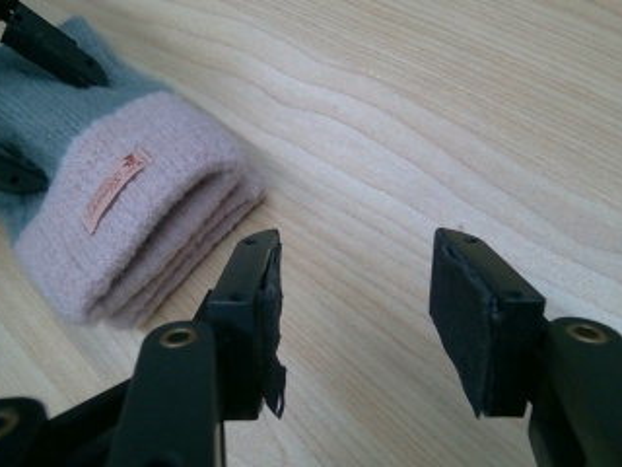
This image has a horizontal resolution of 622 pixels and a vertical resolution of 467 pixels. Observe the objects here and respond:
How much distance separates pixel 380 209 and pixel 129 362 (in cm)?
11.0

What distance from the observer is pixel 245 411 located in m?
0.074

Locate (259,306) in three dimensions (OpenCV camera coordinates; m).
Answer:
(-0.009, 0.013, 0.076)

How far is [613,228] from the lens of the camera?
14.7cm

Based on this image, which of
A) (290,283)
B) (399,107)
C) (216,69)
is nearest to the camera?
(290,283)

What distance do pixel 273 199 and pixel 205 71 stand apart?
0.080m

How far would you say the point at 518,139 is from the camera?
6.50 inches

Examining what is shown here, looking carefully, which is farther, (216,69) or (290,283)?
(216,69)

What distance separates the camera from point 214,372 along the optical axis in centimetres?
6.1

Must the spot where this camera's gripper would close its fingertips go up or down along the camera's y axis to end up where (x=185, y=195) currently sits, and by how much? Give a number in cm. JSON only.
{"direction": "up", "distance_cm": 2.0}

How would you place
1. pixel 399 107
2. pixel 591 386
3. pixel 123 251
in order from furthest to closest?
pixel 399 107 > pixel 123 251 > pixel 591 386

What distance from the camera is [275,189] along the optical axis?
6.88 inches

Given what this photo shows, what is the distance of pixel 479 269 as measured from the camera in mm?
79

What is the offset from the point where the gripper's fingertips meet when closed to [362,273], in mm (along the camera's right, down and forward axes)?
(7, 8, 44)

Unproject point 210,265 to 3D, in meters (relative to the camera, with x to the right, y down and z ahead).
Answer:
(-0.039, 0.013, 0.167)

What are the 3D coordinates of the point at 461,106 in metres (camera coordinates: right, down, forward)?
(0.063, -0.053, 0.175)

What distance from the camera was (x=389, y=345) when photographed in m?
0.145

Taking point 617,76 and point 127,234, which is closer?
point 127,234

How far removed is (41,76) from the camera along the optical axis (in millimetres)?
186

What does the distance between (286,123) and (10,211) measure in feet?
0.381

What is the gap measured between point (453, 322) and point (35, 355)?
159 millimetres

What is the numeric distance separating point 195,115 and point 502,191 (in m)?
0.119

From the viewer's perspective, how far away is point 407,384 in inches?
5.51

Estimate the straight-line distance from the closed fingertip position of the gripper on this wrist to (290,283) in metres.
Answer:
0.052

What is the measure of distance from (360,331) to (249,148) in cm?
9.1

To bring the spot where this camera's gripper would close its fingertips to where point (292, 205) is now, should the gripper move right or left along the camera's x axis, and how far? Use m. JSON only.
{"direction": "left", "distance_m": 0.019}

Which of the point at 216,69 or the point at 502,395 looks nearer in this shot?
the point at 502,395
